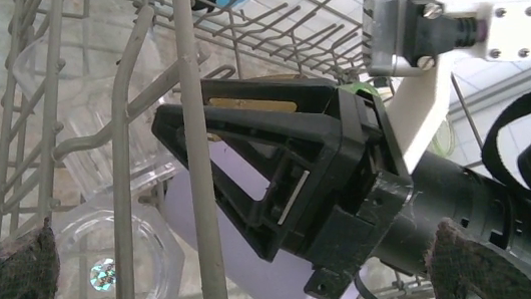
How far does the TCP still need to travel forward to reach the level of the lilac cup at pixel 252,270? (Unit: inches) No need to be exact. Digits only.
3
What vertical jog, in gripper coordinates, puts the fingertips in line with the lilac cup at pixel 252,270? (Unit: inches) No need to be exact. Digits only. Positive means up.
-4
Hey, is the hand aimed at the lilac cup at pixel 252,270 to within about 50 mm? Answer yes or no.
no
